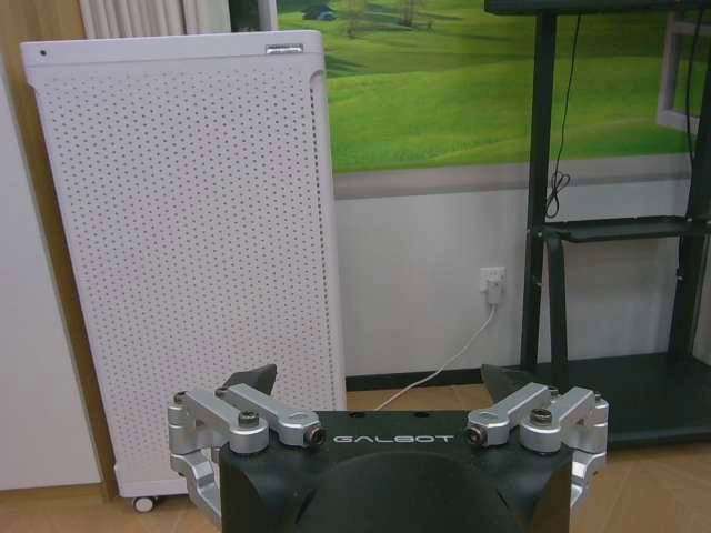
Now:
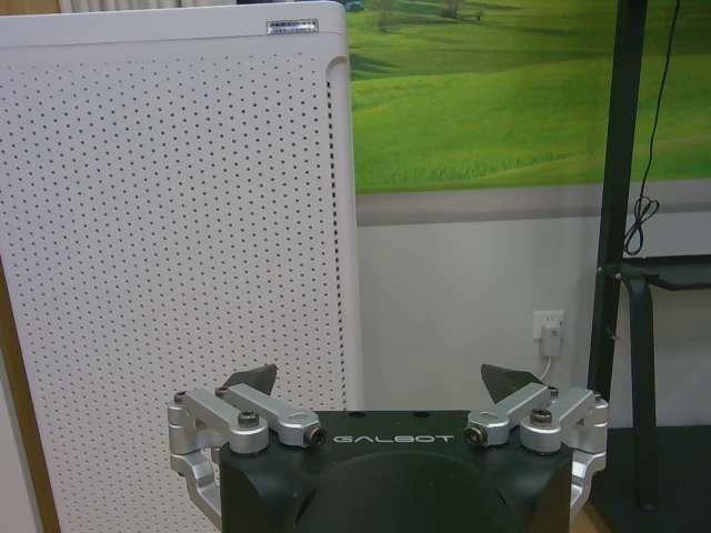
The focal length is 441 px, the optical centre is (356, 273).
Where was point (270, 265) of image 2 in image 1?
[270, 225]
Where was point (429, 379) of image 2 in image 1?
[396, 327]
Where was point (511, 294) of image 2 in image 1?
[461, 254]
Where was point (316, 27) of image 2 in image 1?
[301, 49]
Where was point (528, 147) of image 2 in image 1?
[471, 132]
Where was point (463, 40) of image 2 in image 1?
[417, 44]
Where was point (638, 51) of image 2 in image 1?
[551, 57]
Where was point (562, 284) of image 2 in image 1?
[502, 245]
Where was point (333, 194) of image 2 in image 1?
[316, 172]
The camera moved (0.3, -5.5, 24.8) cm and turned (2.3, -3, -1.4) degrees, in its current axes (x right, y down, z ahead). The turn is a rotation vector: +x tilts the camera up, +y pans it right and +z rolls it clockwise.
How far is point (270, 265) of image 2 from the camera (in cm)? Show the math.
In image 1: (270, 225)
Lens distortion: small
With the camera's turn undone = (270, 225) rotated by (-2.3, 3, 1.4) degrees = (295, 241)
Shift in x = 295 - 270 = 25 px
Pixels from centre = 295 - 356 = -61 px
Depth = (focal length * move right - pixels from centre * move ahead) / shift = (441 * 0.3 - (-61) * 24.8) / 25 = (132.3 - (-1512.8)) / 25 = 1645.1 / 25 = 65.8 cm
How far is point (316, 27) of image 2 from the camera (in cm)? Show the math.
In image 1: (301, 49)
Lens distortion: small
With the camera's turn undone = (301, 49) rotated by (-2.3, 3, 1.4) degrees = (330, 71)
Shift in y = 71 - 27 = 44 px
Pixels from centre = 71 - 273 = -202 px
Depth = (focal length * move down - pixels from centre * move ahead) / shift = (441 * (-5.5) - (-202) * 24.8) / 44 = (-2425.5 - (-5009.6)) / 44 = 2584.1 / 44 = 58.7 cm
